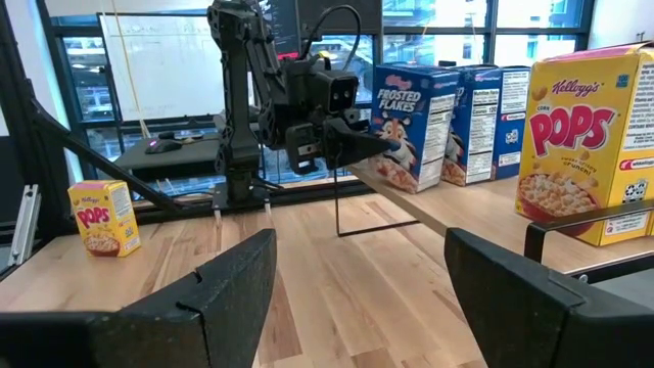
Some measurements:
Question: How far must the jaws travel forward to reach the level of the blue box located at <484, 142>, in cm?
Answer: 24.8

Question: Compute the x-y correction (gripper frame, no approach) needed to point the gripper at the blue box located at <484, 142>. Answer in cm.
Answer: 15.0 right, then 2.6 down

